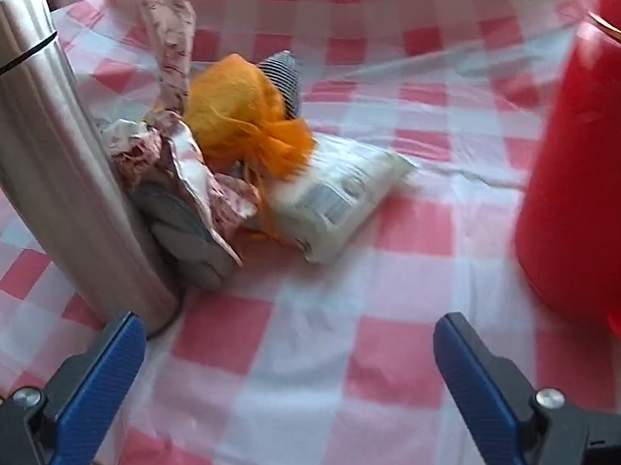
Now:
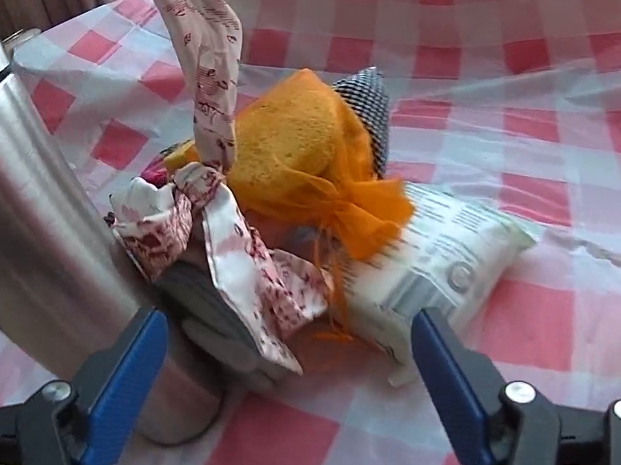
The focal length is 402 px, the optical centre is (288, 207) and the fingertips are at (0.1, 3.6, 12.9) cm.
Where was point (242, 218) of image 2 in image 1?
[195, 142]
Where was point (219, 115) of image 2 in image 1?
[179, 74]
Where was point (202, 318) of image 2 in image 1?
[166, 221]
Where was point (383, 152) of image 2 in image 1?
[294, 111]
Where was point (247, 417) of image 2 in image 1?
[202, 308]
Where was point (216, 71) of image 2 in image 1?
[178, 45]
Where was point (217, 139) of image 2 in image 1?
[176, 92]
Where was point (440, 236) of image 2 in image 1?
[337, 161]
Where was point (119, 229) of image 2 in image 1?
[111, 150]
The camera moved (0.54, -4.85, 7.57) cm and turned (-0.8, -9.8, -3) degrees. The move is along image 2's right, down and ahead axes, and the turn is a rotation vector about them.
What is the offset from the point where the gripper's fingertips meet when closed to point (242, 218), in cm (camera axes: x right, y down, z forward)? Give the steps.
Same point in image 1: (195, 142)
Lens distortion: small
Without the rotation = (195, 142) rotated by (0.8, 9.8, 3) degrees = (269, 135)
Parallax in y = 135 − 218 = -83 px
Pixels from centre = 135 − 207 = -72 px
Depth = (focal length × move down − pixels from centre × move ahead) ÷ parallax = (402 × (-4.85) − (-72) × 7.57) ÷ (-83) = (-1949.7 − (-545.04)) ÷ (-83) = -1404.66 ÷ (-83) = 16.9 cm
Right of the camera = (x − centre x) × depth ÷ focal length = (242 − 288) × 16.9 ÷ 402 = -1.9 cm
Down from the camera = (y − centre y) × depth ÷ focal length = (218 − 207) × 16.9 ÷ 402 = 0.5 cm
Offset = (right, down, depth) − fingertips = (-1.9, 0.5, 16.9) − (0.1, 3.6, 12.9) = (-2.0, -3.1, 4.0) cm
Between the fingers? no
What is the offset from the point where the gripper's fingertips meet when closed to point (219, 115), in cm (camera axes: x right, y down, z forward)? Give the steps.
Same point in image 1: (179, 74)
Lens distortion: too large to triangulate
Depth ≈ 15.8 cm
Right of the camera = (x − centre x) × depth ÷ focal length = (219 − 288) × 15.8 ÷ 402 = -2.7 cm
Down from the camera = (y − centre y) × depth ÷ focal length = (115 − 207) × 15.8 ÷ 402 = -3.6 cm
Offset = (right, down, depth) − fingertips = (-2.7, -3.6, 15.8) − (0.1, 3.6, 12.9) = (-2.8, -7.2, 2.9) cm
Between the fingers? no
